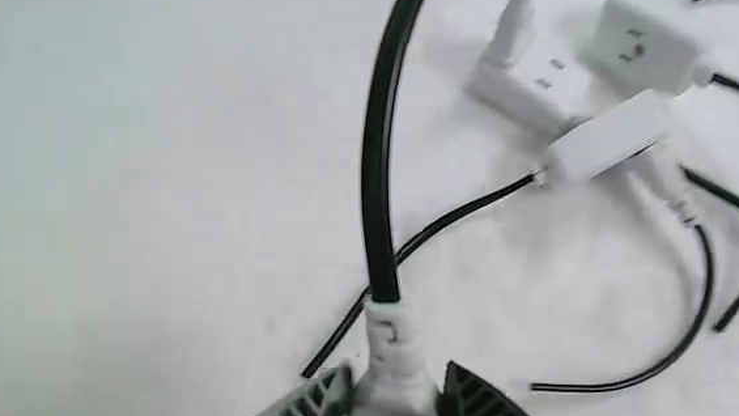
width of the white outlet socket? In inches, please. Tell me briefly.
The width of the white outlet socket is 0.8 inches.
What's the distance between the white outlet socket at (610,138) and the white two-prong plug at (398,411)? In inches, please. Answer in a sentence.
The real-world distance between the white outlet socket and the white two-prong plug is approximately 6.3 inches.
Whats the length of the white outlet socket
In inches, please. Answer in a sentence.
Based on the photo, the length of the white outlet socket is estimated at 2.1 inches.
Which one is less deep in the scene, the white outlet socket or the white two-prong plug? Answer in a sentence.
Between the white two-prong plug and the white outlet socket, the nearer to the camera turns out to be the white two-prong plug.
